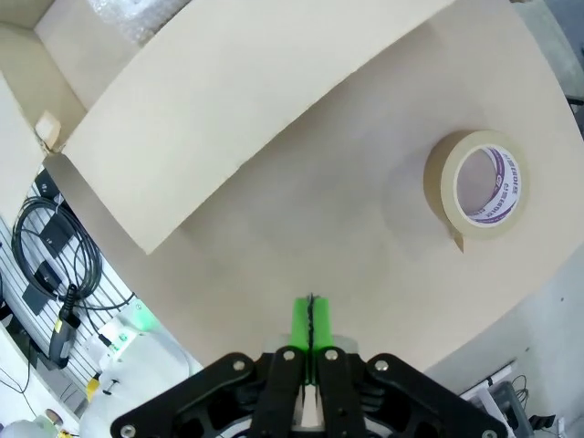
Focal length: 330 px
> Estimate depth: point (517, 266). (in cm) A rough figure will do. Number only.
35
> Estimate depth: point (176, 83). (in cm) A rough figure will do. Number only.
22
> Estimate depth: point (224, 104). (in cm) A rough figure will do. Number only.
22
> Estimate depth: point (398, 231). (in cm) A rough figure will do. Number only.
34
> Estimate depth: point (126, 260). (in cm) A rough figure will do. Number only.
37
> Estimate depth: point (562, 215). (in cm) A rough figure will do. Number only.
32
